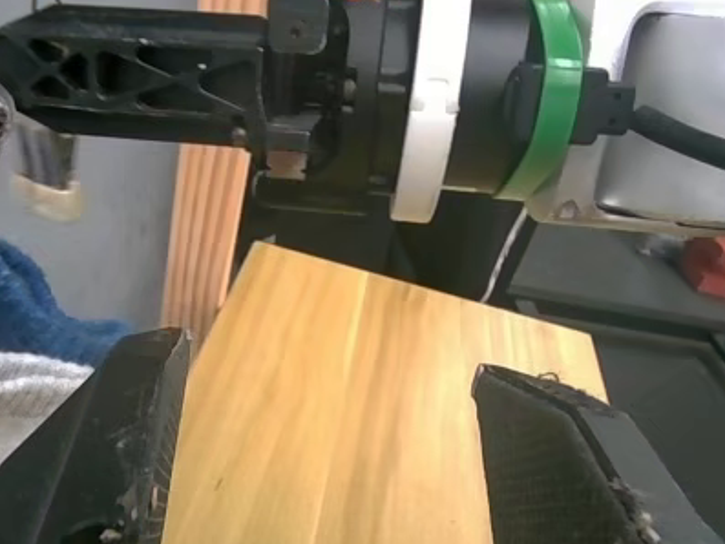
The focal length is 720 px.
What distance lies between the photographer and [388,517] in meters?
0.36

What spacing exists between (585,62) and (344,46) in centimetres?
4.8

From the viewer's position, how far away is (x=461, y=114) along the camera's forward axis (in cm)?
15.0

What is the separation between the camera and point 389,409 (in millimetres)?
429

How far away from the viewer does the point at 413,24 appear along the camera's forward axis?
0.481 ft

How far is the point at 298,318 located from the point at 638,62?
36.8 centimetres

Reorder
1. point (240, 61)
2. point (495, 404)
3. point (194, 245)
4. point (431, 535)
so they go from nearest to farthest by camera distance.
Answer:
point (495, 404), point (240, 61), point (431, 535), point (194, 245)

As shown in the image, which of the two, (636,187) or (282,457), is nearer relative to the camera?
(636,187)

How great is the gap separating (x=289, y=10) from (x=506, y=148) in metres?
0.05

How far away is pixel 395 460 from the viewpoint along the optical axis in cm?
39.5

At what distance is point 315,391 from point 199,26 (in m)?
0.32

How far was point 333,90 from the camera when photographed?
148mm

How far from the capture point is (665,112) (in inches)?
6.07

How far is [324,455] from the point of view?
390mm

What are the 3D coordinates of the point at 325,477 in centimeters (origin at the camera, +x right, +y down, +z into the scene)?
(-2.0, 11.0, 37.8)

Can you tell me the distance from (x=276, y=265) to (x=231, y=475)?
0.722ft

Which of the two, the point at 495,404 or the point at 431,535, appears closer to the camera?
the point at 495,404

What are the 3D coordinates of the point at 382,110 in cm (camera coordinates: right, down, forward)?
(0.4, -3.2, 14.9)

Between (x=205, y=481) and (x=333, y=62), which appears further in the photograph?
(x=205, y=481)

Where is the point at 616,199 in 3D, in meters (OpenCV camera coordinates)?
(0.055, -0.015, 0.164)

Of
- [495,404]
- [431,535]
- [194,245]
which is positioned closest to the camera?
[495,404]

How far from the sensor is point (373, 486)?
0.38 meters

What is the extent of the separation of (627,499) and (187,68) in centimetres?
11.2
